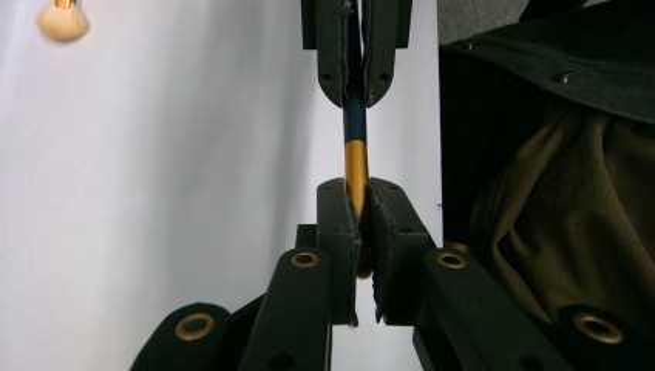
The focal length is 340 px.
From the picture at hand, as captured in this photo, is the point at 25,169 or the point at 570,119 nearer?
the point at 25,169

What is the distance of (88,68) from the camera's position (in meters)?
0.21

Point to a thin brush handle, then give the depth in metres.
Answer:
[354,158], 0.103 metres

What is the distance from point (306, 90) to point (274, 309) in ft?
0.56

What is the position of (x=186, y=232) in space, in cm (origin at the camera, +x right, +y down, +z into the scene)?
(-8.3, 2.7, 19.5)

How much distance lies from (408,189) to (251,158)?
0.316 feet

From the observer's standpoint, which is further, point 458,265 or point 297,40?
point 297,40

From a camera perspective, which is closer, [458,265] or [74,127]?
[458,265]

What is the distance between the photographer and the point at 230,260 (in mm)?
193

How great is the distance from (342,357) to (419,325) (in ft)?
0.42

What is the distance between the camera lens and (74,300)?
0.617 ft

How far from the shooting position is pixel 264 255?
0.19 m

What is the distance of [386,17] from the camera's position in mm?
84

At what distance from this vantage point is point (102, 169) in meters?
0.20

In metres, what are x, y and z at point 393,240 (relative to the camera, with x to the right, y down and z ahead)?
(0.015, 0.013, 0.078)

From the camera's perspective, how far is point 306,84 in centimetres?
21.0

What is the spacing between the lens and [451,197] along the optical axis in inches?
11.66

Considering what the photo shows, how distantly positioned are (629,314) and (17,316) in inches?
14.84
